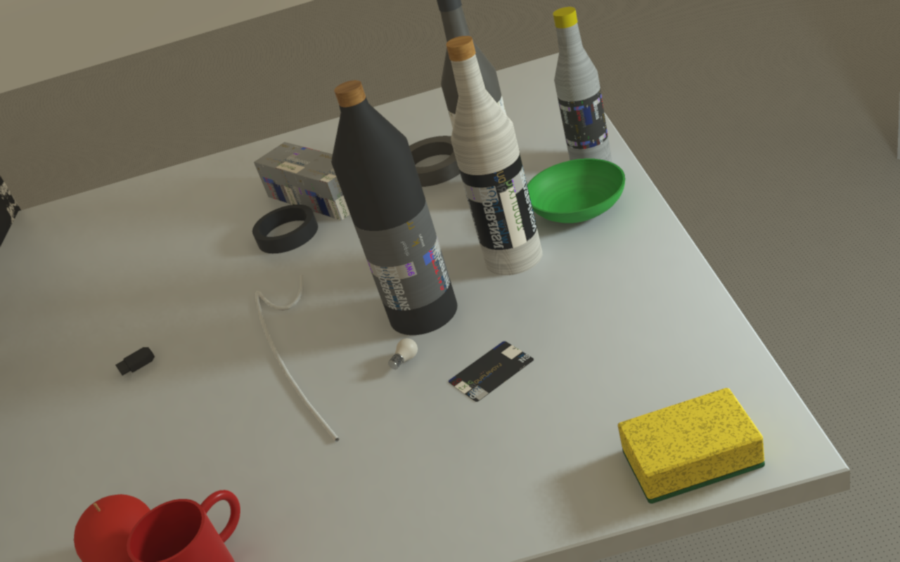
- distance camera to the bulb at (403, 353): 1070 millimetres
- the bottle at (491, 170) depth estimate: 1084 millimetres
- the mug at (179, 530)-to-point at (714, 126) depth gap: 2198 millimetres
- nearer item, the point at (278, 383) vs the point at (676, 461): the point at (676, 461)
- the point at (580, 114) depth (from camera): 1272 millimetres
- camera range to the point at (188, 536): 906 millimetres
